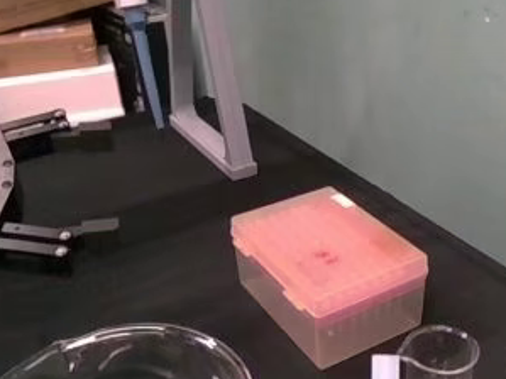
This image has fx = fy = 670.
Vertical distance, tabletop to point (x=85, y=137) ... 0.129 meters
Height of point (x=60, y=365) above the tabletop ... 0.112 meters
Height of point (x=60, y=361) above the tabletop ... 0.113 meters
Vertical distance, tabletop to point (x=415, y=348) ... 0.040 meters
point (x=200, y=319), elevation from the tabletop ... 0.000 meters
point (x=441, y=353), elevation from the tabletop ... 0.035 meters
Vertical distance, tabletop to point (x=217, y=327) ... 0.000 meters
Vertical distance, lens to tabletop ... 0.285 meters
